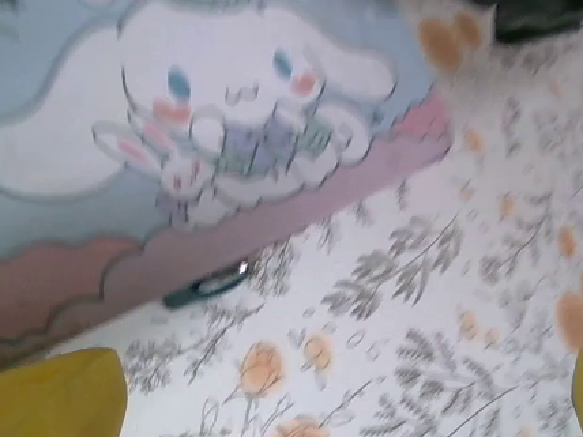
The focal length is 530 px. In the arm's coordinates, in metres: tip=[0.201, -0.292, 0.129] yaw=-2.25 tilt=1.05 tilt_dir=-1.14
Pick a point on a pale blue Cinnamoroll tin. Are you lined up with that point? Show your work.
Pale blue Cinnamoroll tin: pixel (172, 79)
Spot straight below the gripper: (140, 394)
Gap right in the picture: about -0.028 m (measured in the arm's xy plane; from this camera angle, the point appears right of the landing spot)
Gap up in the picture: about 0.070 m
Picture right, in the arm's axes = (cos(yaw), sin(yaw)) = (cos(-2.25), sin(-2.25)) = (-0.628, -0.778)
Picture up, in the arm's axes = (-sin(yaw), cos(yaw)) = (0.778, -0.628)
Move = gap right * picture right + gap up * picture up = -0.028 * (-0.628, -0.778) + 0.070 * (0.778, -0.628) = (0.072, -0.022) m
Target = tip + move = (0.201, -0.292) + (0.072, -0.022) = (0.273, -0.314) m
Length of the move = sqrt(0.072^2 + (-0.022)^2) = 0.075 m
Lined up (within 0.02 m)? 0.075 >= 0.02, so no
